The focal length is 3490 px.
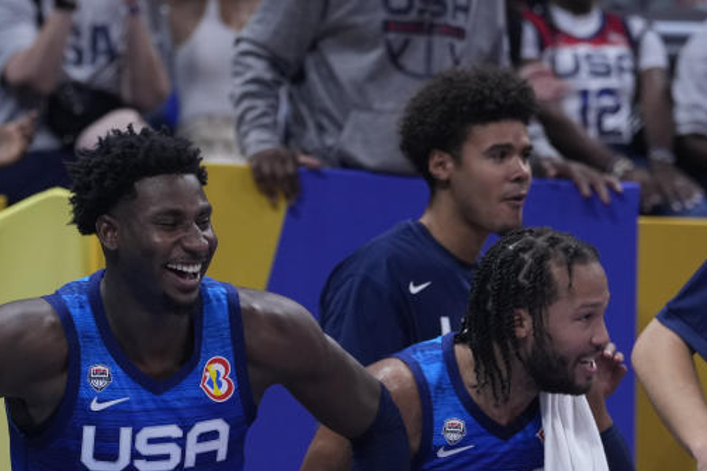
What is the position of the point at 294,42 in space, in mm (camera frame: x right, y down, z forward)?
(-188, -614, 11159)

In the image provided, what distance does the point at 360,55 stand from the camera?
36.5 feet

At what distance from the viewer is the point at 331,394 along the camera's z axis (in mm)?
7016

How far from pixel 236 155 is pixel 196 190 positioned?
262 inches

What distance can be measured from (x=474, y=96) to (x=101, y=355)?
2.75 metres

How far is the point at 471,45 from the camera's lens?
37.5ft

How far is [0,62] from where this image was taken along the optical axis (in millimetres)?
13884

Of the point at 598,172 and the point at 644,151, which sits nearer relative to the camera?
the point at 598,172

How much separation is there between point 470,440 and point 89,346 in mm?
1019

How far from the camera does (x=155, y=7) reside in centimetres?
1440

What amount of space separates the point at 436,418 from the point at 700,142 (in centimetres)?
609

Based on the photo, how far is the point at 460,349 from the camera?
770cm

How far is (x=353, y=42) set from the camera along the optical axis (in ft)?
36.6

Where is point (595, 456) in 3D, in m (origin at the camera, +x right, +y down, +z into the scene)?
(0.51, 0.47, 7.40)

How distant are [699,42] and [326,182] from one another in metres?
3.33

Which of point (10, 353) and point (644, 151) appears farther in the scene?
point (644, 151)

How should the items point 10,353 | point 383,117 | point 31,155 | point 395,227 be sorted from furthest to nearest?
point 31,155, point 383,117, point 395,227, point 10,353

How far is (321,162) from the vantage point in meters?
11.2

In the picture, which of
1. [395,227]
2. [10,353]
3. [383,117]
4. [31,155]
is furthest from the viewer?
[31,155]

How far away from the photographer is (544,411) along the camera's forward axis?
7.50m

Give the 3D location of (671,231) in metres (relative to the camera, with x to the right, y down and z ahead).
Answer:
(1.02, -0.01, 11.21)

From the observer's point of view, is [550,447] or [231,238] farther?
[231,238]

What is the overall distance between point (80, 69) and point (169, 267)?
7266 millimetres
